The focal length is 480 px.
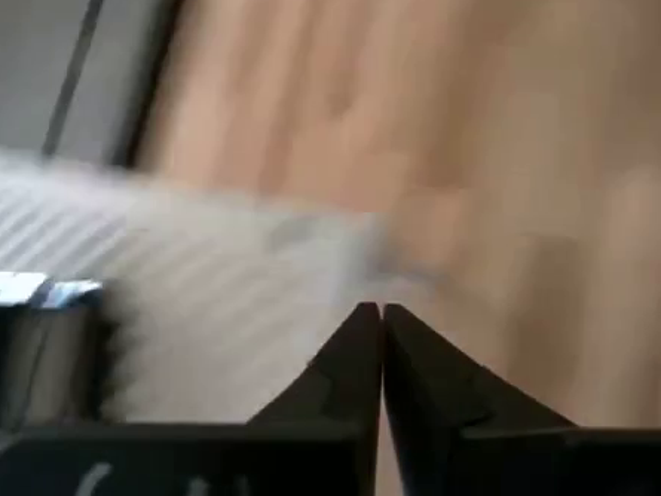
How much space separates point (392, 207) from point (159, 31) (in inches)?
11.45

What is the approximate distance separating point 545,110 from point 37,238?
0.29m

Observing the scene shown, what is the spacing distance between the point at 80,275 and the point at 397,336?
0.17 meters

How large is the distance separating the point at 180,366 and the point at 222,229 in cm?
5.4

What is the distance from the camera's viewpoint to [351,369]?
0.236ft

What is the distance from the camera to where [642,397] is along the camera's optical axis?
254mm

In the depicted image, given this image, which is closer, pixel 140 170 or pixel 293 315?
pixel 293 315

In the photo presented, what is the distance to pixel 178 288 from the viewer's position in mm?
191

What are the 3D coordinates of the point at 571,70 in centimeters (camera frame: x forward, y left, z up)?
(29.9, -15.3, 11.3)

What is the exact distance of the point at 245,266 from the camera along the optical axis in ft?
0.60

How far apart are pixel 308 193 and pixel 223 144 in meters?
0.09

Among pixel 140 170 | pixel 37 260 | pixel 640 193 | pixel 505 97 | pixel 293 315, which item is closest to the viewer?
pixel 293 315

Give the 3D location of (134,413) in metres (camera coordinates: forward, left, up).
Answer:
(0.187, 0.075, -0.064)

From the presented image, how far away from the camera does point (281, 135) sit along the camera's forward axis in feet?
1.22

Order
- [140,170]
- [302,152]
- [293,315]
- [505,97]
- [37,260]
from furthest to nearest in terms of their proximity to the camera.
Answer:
1. [140,170]
2. [302,152]
3. [505,97]
4. [37,260]
5. [293,315]

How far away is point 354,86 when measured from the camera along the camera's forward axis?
1.167ft

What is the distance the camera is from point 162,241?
19.8cm

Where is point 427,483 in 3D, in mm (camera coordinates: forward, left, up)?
(71, -14, -35)

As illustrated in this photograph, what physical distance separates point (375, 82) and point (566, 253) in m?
0.18

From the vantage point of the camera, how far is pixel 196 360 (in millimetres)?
182

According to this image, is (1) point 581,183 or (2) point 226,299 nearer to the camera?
(2) point 226,299

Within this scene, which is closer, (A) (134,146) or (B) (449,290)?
(B) (449,290)

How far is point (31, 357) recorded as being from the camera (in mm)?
182
